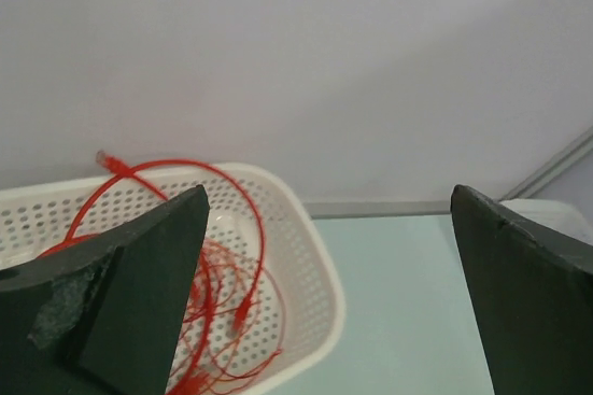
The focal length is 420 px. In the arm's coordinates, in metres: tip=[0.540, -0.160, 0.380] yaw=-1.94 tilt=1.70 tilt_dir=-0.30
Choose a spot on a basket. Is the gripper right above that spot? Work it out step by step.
Basket: at (26, 219)
Where the gripper would land: below the picture
Error right in the picture ≈ -0.168 m
Error up in the picture ≈ 0.142 m
Picture right, in the arm's axes = (cos(yaw), sin(yaw)) = (cos(-1.94), sin(-1.94)) = (-0.361, -0.933)
Picture up, in the arm's axes = (-sin(yaw), cos(yaw)) = (0.933, -0.361)
Move = error right × picture right + error up × picture up = -0.168 × (-0.361, -0.933) + 0.142 × (0.933, -0.361) = (0.193, 0.105) m
New position = tip + move = (0.540, -0.160) + (0.193, 0.105) = (0.733, -0.055) m
Distance to move = √(0.193² + 0.105²) = 0.220 m
Lined up (within 0.02 m)? 0.220 ≥ 0.02, so no
